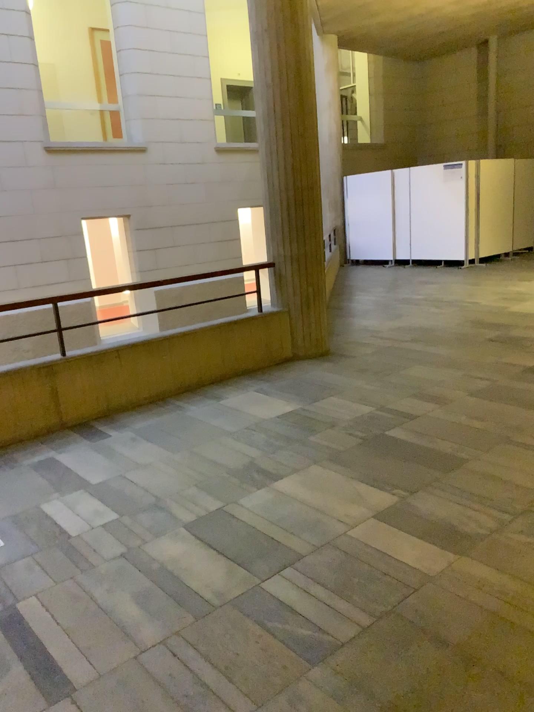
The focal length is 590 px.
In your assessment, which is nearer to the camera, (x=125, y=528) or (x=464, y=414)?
(x=125, y=528)

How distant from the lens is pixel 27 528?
2.85 m

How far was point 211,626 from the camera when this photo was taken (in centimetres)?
207

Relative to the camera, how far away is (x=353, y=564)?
7.75ft

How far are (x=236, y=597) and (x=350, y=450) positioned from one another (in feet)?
4.65

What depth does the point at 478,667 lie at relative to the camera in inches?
71.2

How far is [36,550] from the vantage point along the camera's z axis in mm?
2646

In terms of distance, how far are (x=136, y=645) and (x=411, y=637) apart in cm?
92

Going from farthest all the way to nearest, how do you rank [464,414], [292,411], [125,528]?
[292,411], [464,414], [125,528]

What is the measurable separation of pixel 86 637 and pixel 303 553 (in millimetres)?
889

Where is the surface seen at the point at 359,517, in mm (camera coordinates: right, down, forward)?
(425, 773, 2711)

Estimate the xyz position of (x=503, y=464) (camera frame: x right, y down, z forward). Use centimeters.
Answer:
(124, 61, 310)

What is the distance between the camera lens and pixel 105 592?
7.57 ft

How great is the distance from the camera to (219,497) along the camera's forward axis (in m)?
3.02

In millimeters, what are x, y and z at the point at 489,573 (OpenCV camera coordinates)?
(848, 852, 2248)

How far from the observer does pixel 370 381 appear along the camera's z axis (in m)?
4.72

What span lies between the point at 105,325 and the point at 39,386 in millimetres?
699

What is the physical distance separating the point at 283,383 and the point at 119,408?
4.31ft

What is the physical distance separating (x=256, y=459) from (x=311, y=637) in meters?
1.52

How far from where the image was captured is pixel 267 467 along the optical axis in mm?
3332

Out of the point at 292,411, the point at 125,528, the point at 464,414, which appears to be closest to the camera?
the point at 125,528
